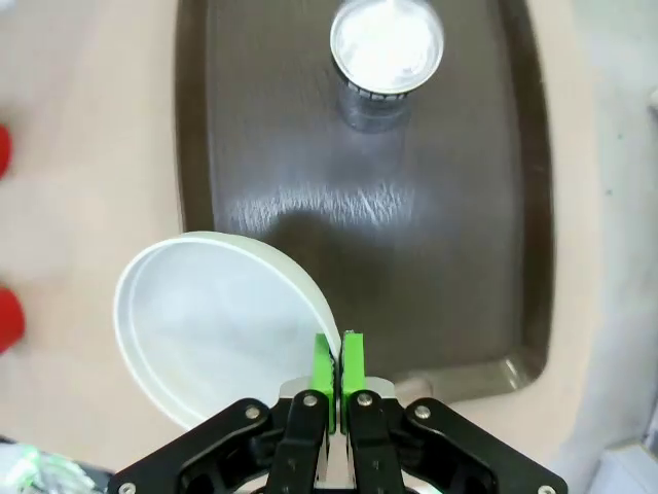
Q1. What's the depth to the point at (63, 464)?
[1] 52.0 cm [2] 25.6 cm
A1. 1

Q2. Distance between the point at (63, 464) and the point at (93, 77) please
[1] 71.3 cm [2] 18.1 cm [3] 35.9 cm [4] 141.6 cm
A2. 1

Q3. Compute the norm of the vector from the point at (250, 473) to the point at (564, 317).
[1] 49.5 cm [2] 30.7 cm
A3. 2

